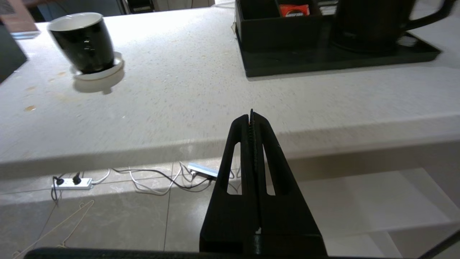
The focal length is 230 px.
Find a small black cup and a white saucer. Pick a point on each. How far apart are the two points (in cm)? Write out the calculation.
Small black cup: at (79, 31), depth ≈ 37.1 cm
White saucer: at (101, 75), depth ≈ 40.9 cm
Offset across the image ≈ 6.2 cm
Depth offset = 40.9 - 37.1 = 3.8 cm
Straight-line distance = √(offset across the image² + depth offset²) = √(6.2² + 3.8²) = 7.3 cm
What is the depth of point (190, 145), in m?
0.29
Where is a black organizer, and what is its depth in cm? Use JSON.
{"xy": [285, 46], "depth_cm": 45.0}
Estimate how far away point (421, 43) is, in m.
0.42
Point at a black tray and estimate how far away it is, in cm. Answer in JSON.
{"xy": [325, 58], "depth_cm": 40.2}
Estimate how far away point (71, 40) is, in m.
0.38
